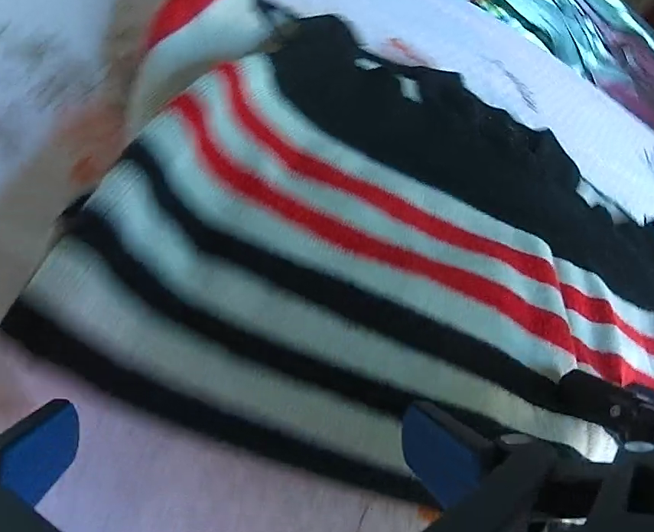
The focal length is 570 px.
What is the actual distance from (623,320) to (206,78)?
0.916ft

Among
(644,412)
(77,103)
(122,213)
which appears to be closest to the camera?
(122,213)

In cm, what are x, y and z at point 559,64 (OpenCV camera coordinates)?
(27.6, -22.9, 59.4)

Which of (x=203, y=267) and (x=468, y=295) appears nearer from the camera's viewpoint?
(x=203, y=267)

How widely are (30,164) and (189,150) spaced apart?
6.5 centimetres

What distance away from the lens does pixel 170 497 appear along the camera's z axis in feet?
0.524

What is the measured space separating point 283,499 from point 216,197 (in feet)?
0.382

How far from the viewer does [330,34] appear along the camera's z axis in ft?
1.055

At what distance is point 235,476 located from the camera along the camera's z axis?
17.5 cm

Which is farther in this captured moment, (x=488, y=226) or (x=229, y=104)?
(x=488, y=226)

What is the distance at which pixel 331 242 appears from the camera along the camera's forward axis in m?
0.237

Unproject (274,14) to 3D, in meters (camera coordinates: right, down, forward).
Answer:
(-0.028, -0.154, 0.325)

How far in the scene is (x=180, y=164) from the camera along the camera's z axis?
0.688ft

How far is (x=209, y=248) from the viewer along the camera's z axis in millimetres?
205

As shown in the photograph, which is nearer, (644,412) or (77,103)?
(644,412)

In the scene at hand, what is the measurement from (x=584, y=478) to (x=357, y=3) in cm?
41.3

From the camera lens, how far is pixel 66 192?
0.204m

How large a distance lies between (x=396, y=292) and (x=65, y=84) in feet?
0.576

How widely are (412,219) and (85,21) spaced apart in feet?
0.653

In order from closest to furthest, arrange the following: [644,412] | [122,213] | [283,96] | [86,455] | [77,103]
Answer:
[86,455] < [122,213] < [644,412] < [77,103] < [283,96]

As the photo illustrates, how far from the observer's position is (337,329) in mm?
213

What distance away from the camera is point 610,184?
0.478 meters

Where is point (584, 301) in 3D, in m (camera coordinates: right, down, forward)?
(0.149, 0.019, 0.304)
